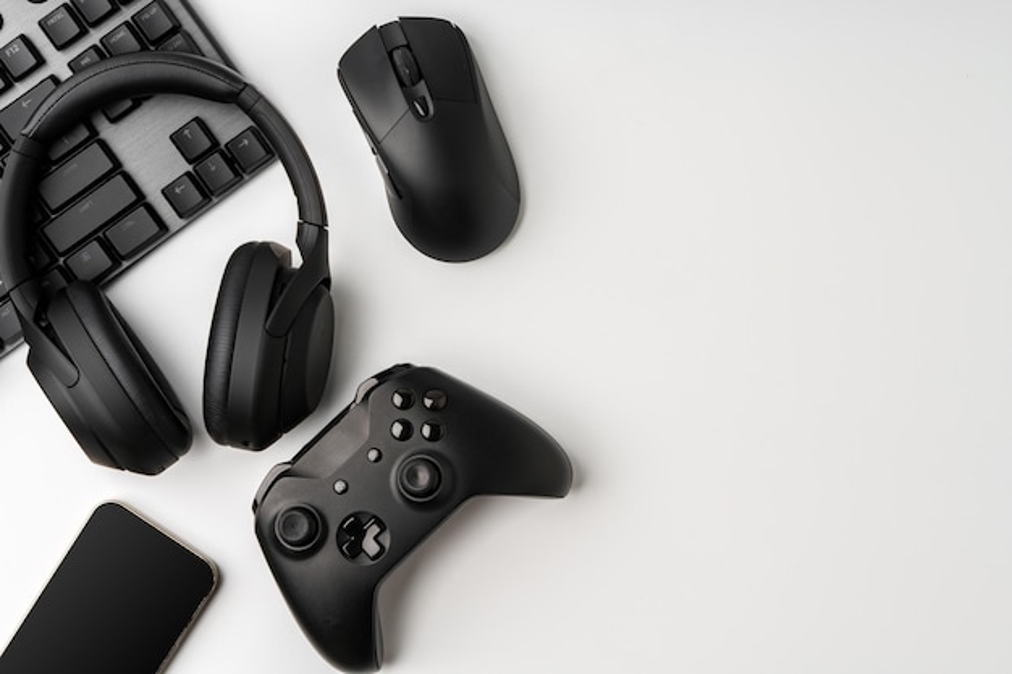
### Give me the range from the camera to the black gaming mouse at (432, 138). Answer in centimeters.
Approx. 71.0 centimeters

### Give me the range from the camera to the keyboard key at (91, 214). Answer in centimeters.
Approx. 72.4 centimeters

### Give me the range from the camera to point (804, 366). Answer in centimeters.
Approx. 74.4 centimeters

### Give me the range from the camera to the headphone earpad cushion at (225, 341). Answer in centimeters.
Approx. 68.7 centimeters

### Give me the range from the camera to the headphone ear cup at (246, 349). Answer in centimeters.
Approx. 68.5 centimeters

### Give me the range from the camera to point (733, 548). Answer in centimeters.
Approx. 73.7 centimeters

